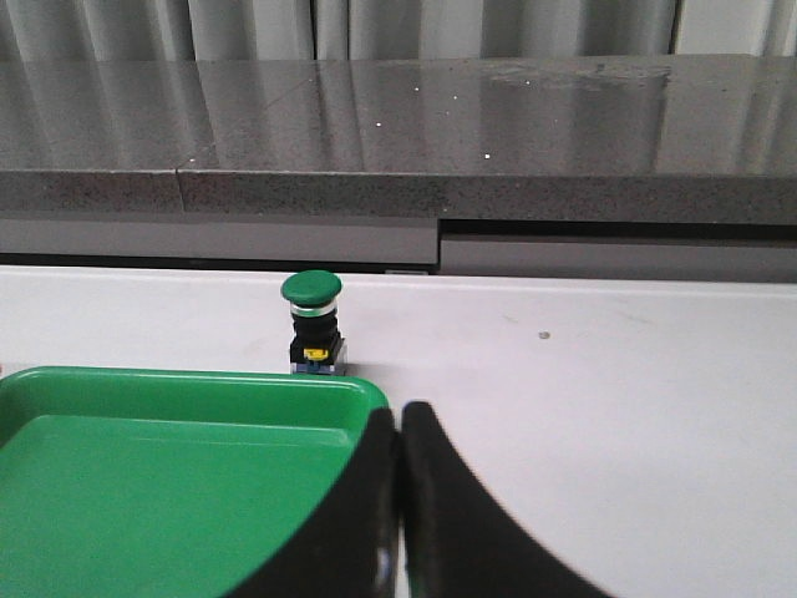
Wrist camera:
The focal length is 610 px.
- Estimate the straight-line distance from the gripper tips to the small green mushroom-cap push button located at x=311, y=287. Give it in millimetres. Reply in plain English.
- The separation between the fingertips and the small green mushroom-cap push button located at x=311, y=287 measures 273 mm.
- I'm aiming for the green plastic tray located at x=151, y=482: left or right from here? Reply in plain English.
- Compared with the jaws, the green plastic tray located at x=151, y=482 is off to the left.
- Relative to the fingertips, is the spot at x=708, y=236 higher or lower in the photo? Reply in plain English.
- In the photo, the spot at x=708, y=236 appears higher than the fingertips.
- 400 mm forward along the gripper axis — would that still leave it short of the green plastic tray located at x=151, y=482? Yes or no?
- No
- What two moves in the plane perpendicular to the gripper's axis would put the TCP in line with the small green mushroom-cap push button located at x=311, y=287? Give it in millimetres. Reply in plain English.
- To center the small green mushroom-cap push button located at x=311, y=287 on the tool axis, the gripper moves 57 mm to the left and 65 mm down.
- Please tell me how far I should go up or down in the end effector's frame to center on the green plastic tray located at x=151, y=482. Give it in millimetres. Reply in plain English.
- In the tool frame, the vertical correction needed to align with the green plastic tray located at x=151, y=482 is 152 mm down.
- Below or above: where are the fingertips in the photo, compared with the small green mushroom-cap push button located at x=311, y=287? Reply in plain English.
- The fingertips appear below the small green mushroom-cap push button located at x=311, y=287 in the photo.
